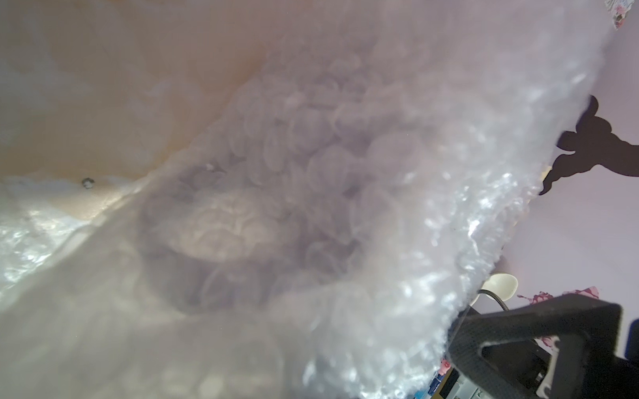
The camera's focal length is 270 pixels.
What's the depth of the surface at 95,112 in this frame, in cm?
I'd estimate 8.1 cm.

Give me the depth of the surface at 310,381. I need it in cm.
6.8 cm from the camera.

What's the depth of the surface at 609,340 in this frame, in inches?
Maybe 4.7 in.

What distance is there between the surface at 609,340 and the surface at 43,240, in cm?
Roughly 22.5 cm in a straight line.

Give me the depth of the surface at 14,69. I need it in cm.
Looks like 6.6 cm.

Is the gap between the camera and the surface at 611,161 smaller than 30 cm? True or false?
False.

